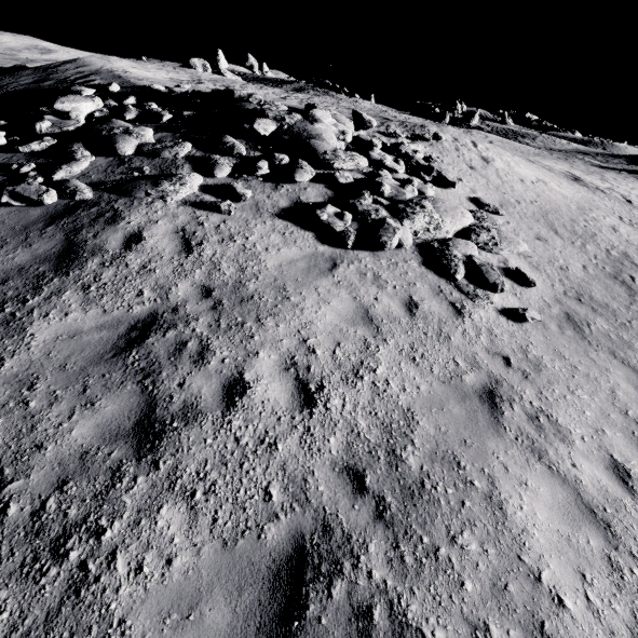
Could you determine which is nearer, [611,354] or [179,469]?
[179,469]

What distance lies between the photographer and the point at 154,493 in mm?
3730

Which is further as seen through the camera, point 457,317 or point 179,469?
point 457,317

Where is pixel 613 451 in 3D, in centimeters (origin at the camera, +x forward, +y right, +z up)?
(550, 462, -209)

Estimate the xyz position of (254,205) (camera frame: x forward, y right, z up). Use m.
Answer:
(8.71, -1.64, 2.84)

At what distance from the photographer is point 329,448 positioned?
459 centimetres

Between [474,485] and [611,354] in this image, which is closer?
[474,485]

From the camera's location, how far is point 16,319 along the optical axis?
5278 mm

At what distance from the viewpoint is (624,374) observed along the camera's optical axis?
711 cm

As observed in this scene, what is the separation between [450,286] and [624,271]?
726 centimetres

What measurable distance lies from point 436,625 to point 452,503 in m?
1.29

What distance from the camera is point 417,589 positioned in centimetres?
346

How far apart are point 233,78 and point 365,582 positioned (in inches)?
1562

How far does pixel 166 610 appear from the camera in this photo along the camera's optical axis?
9.98ft

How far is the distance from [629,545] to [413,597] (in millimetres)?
3031

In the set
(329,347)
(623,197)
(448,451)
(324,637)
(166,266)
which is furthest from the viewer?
(623,197)

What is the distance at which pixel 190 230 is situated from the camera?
296 inches

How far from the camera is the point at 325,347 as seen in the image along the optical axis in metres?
5.89

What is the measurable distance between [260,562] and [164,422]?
6.65 feet

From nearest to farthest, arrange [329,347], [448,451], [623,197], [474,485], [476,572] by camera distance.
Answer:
[476,572]
[474,485]
[448,451]
[329,347]
[623,197]

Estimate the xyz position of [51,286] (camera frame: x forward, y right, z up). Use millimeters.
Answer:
(5813, -4585, 551)

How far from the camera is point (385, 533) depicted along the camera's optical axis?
3.85m

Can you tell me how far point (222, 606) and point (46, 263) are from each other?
6284 millimetres
